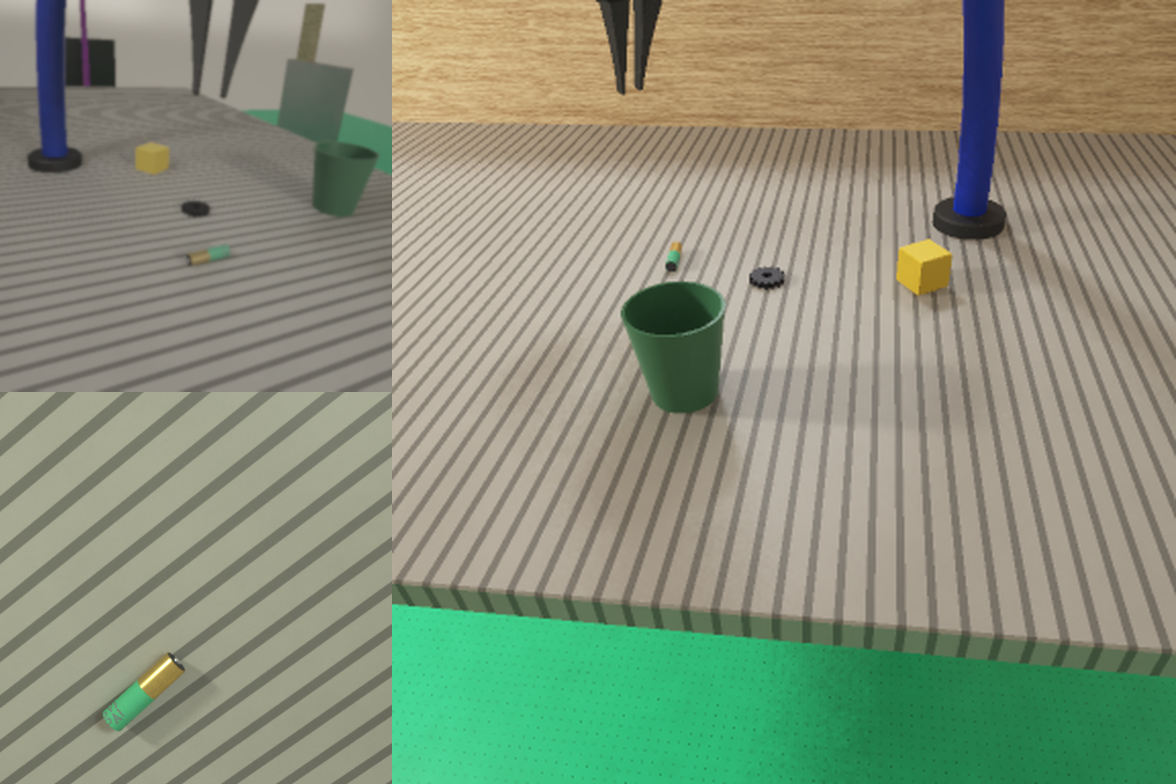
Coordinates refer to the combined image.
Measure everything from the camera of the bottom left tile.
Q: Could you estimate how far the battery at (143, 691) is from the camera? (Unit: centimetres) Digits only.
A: 28.7
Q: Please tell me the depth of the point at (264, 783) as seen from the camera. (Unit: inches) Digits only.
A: 12.6
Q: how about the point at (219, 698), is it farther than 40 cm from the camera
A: no
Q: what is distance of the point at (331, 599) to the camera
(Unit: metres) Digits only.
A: 0.300
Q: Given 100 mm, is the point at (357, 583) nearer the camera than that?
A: no
